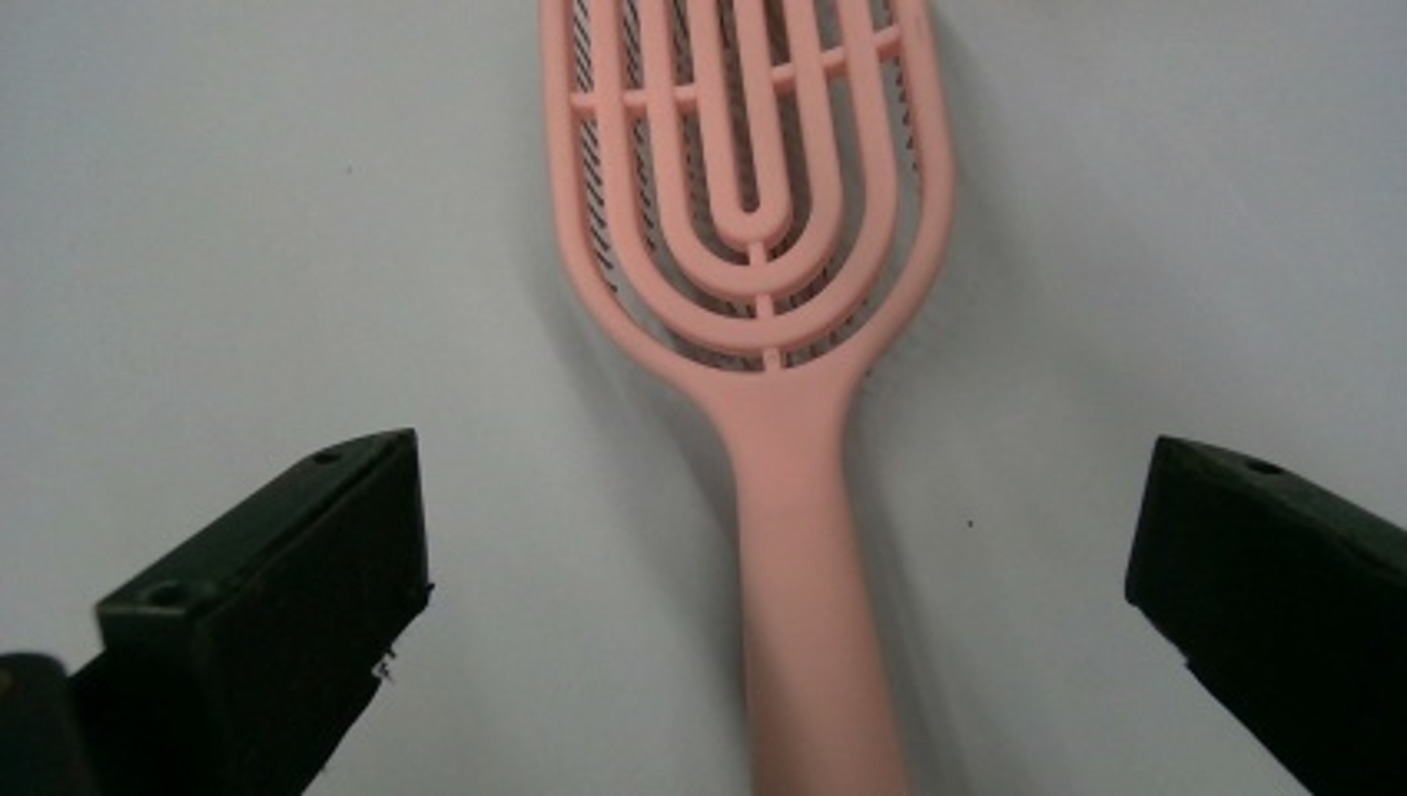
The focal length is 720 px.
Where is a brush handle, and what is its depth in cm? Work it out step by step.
Position in the image: (827, 751)
Opposite edges: (746, 624), (872, 613)
Size in pixels = sqrt((872 - 746)**2 + (624 - 613)**2) = 126 px
Real size ~ 2.1 cm
Depth = focal length * real size / size in pixels = 720 * 2.1 / 126 = 12.0 cm
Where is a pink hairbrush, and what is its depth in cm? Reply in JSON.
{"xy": [741, 197], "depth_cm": 13.8}
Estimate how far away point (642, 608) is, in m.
0.154
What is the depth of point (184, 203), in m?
0.176
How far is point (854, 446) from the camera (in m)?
0.157
